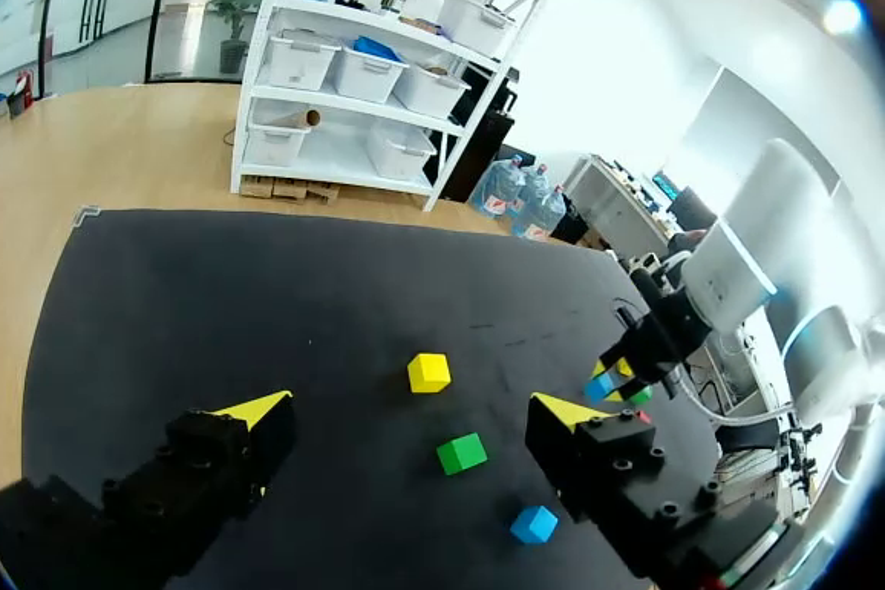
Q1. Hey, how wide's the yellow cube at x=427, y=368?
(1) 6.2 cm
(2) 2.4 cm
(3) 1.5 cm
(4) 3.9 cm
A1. 4

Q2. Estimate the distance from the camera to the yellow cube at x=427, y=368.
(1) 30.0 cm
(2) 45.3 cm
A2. 1

